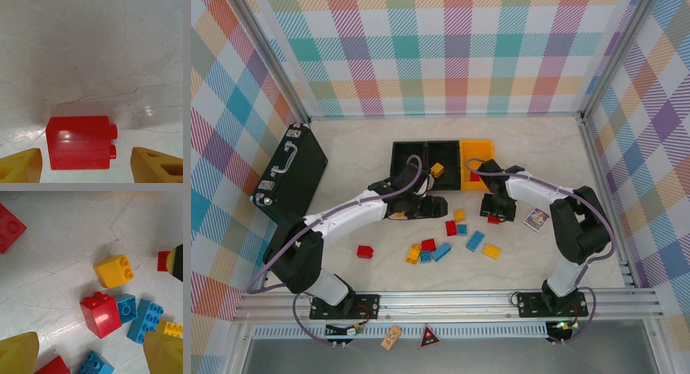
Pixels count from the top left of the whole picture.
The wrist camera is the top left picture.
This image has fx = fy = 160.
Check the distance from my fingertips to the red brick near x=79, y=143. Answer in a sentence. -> From the end effector fingertips to the red brick near x=79, y=143 it is 9 millimetres.
